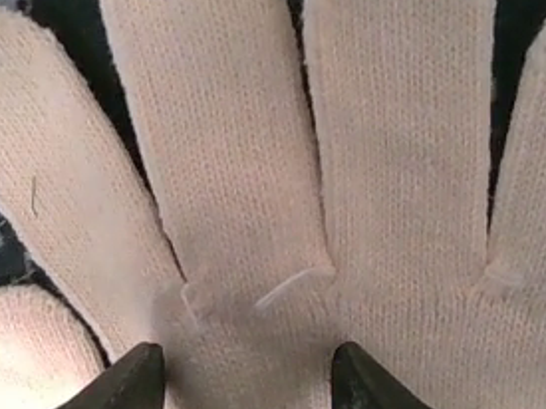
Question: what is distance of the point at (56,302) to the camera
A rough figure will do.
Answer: 154 millimetres.

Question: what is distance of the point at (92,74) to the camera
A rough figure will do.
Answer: 146 millimetres.

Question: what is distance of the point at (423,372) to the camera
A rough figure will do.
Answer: 141 millimetres.

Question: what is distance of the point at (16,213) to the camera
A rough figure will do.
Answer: 148 millimetres.

